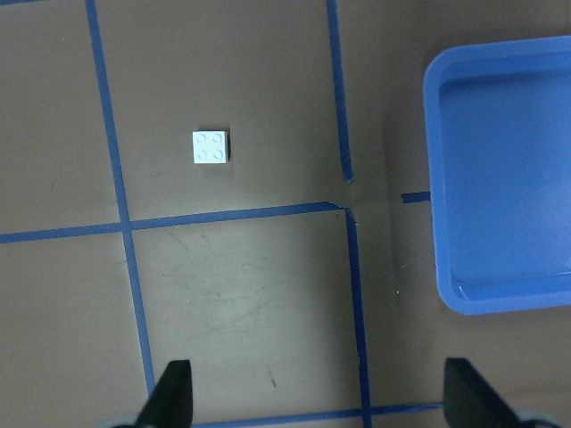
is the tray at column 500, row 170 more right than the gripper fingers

yes

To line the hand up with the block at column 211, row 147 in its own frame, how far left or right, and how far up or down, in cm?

Shift 9.8 cm left and 10.1 cm up.

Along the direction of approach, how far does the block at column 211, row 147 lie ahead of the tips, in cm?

31.5 cm or so.

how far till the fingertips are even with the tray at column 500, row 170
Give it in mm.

About 304 mm, forward only.

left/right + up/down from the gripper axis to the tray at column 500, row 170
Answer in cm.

The gripper should go 22.2 cm right and 7.5 cm up.

